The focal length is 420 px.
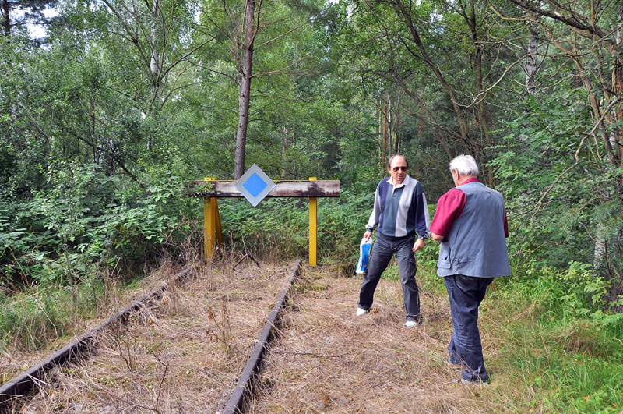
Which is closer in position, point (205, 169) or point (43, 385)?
point (43, 385)

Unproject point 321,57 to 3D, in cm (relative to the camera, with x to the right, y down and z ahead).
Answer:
(32, -488, 1370)

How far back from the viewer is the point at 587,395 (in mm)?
2943

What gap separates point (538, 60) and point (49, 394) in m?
13.7

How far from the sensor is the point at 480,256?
3.25 m

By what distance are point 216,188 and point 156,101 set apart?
4.75 m

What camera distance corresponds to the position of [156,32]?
1452 centimetres

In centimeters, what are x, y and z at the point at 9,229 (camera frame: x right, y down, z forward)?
(-502, 38, 698)

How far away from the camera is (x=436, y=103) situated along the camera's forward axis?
20.7 metres

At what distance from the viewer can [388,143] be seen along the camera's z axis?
907 inches

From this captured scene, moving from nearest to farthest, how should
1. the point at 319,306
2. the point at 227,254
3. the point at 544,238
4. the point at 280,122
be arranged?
the point at 319,306
the point at 544,238
the point at 227,254
the point at 280,122

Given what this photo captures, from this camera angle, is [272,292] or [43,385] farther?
[272,292]

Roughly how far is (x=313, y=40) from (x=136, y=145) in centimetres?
688

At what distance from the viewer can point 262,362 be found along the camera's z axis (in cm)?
379

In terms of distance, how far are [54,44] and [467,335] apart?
1205 cm

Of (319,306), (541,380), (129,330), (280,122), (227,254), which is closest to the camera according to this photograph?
(541,380)

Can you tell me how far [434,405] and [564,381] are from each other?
3.37 feet

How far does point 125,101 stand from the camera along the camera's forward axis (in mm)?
10289

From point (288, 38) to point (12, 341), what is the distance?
19.5 meters

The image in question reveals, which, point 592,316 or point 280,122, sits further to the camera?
point 280,122

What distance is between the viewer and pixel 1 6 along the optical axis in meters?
17.5

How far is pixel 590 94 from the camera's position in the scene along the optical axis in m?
4.98

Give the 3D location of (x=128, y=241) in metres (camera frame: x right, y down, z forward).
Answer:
(-3.32, 0.62, 7.62)
